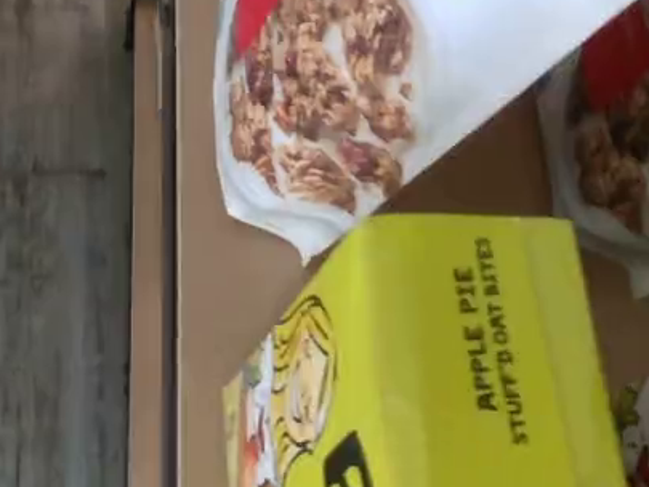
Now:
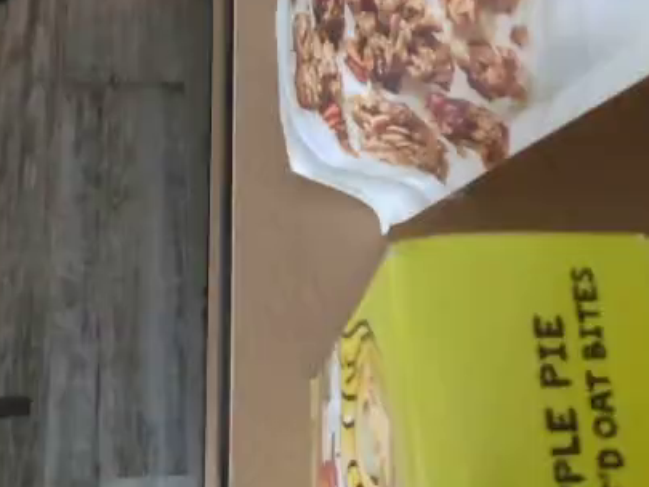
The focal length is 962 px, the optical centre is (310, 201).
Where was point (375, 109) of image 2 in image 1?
[298, 156]
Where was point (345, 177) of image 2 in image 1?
[272, 217]
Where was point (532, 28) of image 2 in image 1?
[415, 84]
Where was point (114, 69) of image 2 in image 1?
[37, 157]
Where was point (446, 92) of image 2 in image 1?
[353, 137]
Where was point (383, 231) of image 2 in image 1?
[304, 263]
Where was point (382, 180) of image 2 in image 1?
[302, 217]
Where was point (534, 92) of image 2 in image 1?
[418, 132]
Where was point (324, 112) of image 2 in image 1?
[256, 162]
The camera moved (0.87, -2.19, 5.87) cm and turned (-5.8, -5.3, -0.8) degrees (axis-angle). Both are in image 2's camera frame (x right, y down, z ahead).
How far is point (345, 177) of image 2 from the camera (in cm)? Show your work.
Match in image 1: (272, 217)
Lens distortion: small
Without the rotation = (272, 217) rotated by (5.8, 5.3, 0.8) degrees = (362, 119)
Shift in y = 119 - 177 = -58 px
Pixels from centre = 119 - 201 = -82 px
Depth = (focal length * move down - pixels from centre * move ahead) / shift = (962 * (-2.19) - (-82) * 5.87) / (-58) = (-2106.78 - (-481.34)) / (-58) = -1625.44 / (-58) = 28.0 cm
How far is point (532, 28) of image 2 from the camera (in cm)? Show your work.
Match in image 1: (415, 84)
Lens distortion: small
Without the rotation = (415, 84) rotated by (5.8, 5.3, 0.8) degrees = (511, -17)
Shift in y = -17 - 28 = -45 px
Pixels from centre = -17 - 201 = -218 px
Depth = (focal length * move down - pixels from centre * move ahead) / shift = (962 * (-2.19) - (-218) * 5.87) / (-45) = (-2106.78 - (-1279.66)) / (-45) = -827.12 / (-45) = 18.4 cm
